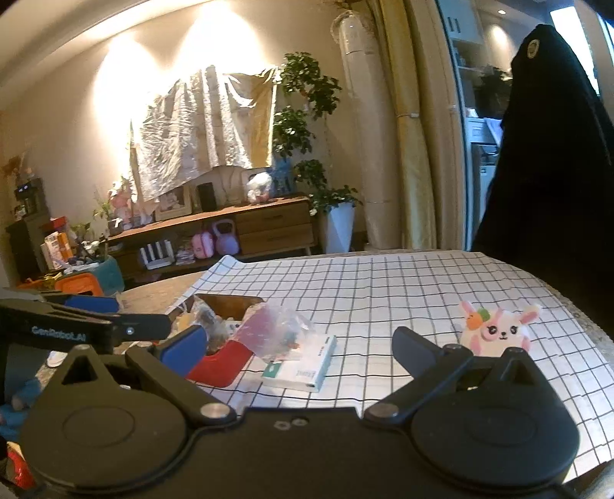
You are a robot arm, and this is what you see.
the spot at pixel (91, 132) depth value: 1775 mm
the spot at pixel (298, 297) camera distance: 626 mm
camera depth of the bunny: 296 mm
